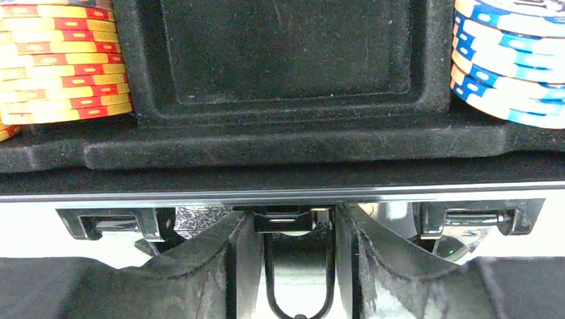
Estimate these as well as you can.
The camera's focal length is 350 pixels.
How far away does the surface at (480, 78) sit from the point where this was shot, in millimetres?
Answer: 95 millimetres
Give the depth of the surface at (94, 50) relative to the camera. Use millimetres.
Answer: 110 millimetres
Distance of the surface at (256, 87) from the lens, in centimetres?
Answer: 13.4 centimetres
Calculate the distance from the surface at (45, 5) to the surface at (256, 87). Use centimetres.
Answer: 6.9 centimetres
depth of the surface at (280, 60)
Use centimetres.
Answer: 13.0 centimetres
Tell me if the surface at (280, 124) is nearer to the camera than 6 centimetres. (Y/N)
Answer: N
